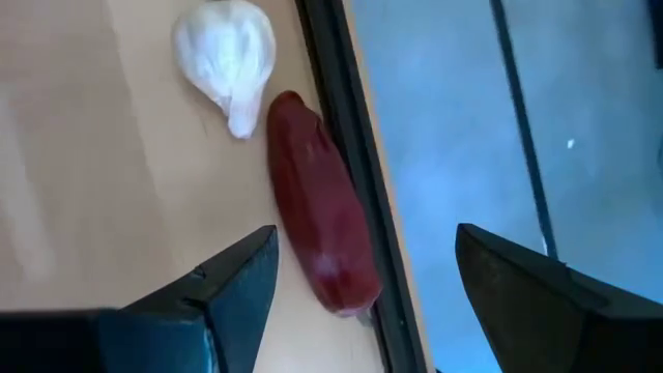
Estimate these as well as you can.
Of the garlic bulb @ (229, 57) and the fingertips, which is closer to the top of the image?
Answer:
the garlic bulb @ (229, 57)
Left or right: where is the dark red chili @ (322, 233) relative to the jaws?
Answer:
left
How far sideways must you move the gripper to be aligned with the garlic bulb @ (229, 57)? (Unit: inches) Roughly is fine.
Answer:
2 in left
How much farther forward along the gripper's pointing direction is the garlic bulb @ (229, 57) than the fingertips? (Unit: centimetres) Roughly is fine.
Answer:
7 cm
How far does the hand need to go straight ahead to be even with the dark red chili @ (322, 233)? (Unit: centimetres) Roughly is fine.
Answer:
6 cm
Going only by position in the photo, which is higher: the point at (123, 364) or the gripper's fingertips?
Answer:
the gripper's fingertips
